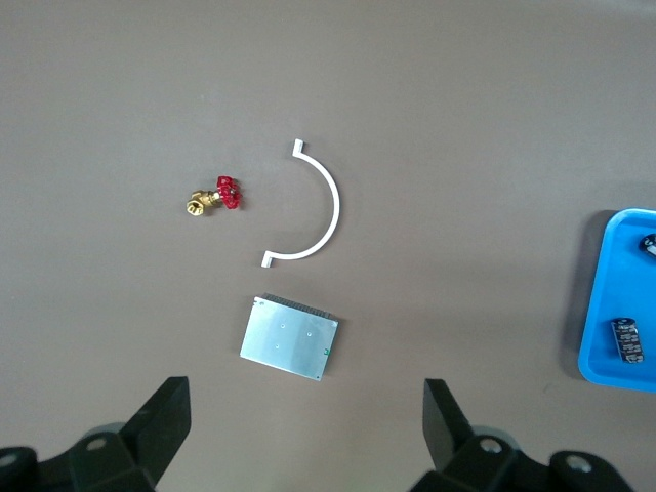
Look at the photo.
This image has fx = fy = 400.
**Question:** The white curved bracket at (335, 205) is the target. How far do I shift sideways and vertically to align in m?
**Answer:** Right: 0.016 metres, up: 0.091 metres

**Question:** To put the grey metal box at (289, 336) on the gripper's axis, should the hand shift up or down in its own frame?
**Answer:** Down

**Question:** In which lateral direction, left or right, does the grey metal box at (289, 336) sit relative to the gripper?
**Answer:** Left

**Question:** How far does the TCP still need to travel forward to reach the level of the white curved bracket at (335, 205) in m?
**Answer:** 0.434 metres

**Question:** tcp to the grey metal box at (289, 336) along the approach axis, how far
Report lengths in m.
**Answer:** 0.428 metres

